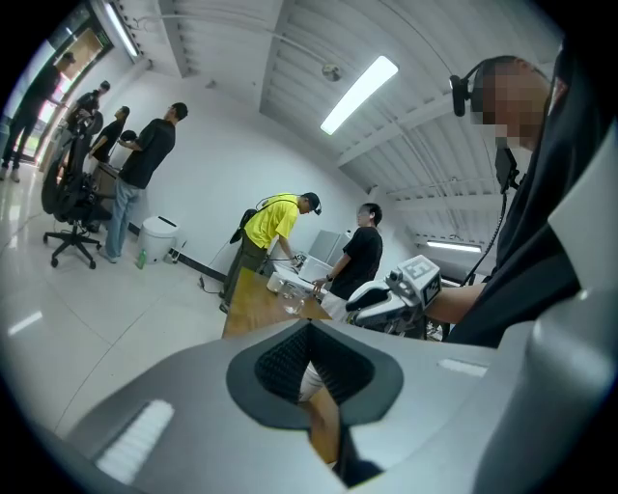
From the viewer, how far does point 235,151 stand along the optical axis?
6.243 feet

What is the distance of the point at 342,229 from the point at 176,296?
8.757 ft

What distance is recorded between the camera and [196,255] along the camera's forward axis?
190.3 cm

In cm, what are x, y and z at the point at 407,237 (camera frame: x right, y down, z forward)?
(264.2, -19.2, 341.1)

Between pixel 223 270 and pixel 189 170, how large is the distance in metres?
1.647

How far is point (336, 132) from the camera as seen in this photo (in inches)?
78.25

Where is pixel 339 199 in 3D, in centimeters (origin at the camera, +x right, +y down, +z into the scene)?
(58.3, -85.2, 260.0)

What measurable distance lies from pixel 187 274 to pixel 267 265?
117.9 centimetres

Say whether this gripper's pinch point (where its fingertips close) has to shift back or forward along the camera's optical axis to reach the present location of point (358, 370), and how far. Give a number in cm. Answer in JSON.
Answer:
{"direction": "back", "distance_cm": 4.8}

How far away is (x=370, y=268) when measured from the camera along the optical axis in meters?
1.148

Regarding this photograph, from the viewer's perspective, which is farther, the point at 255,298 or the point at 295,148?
the point at 295,148

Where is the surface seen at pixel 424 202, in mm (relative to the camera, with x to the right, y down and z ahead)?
(2174, -805, 2241)

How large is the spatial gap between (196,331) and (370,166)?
3.340m

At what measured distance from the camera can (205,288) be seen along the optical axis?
1.687 m

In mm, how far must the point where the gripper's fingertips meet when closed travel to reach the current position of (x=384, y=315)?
200

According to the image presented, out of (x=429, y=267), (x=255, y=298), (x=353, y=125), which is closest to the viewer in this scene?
(x=429, y=267)

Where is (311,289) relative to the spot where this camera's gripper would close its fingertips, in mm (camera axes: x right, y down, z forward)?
(25, 373, 1234)

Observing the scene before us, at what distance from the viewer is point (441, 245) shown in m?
2.355

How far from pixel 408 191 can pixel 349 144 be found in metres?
1.431

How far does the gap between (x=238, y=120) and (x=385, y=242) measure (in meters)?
3.667

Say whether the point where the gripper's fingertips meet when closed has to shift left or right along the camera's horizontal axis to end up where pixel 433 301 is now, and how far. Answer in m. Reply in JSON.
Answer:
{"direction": "right", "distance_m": 0.253}

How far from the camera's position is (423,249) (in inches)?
138.26

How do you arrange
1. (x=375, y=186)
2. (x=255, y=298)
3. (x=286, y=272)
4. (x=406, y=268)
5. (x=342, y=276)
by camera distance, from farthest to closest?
(x=375, y=186) → (x=286, y=272) → (x=342, y=276) → (x=255, y=298) → (x=406, y=268)

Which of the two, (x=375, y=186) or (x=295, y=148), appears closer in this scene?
(x=295, y=148)

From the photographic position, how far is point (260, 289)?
2.467ft

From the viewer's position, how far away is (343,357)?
70 mm
